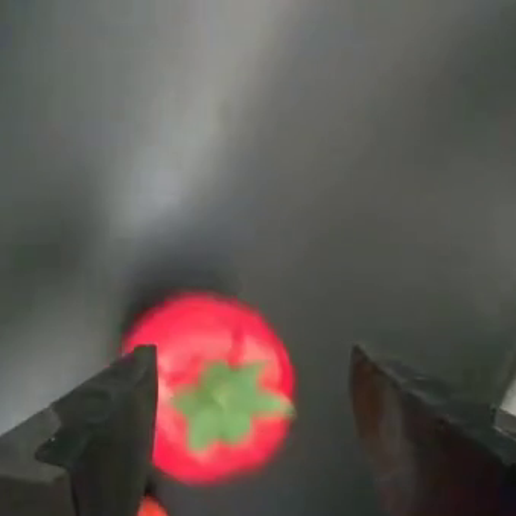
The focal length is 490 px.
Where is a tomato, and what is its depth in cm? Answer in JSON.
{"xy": [226, 410], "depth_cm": 16.9}
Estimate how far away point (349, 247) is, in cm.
24.0
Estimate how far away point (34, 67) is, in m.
0.197
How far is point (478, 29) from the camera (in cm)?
24.1
